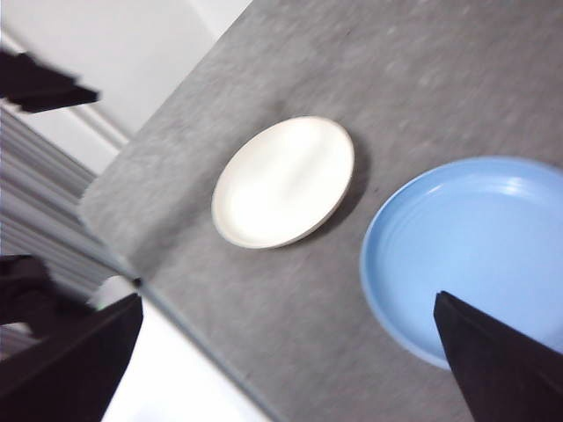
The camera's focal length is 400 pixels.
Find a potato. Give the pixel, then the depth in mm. I can't spot any potato.
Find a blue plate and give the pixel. (x=475, y=255)
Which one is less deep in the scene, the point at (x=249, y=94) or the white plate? the white plate
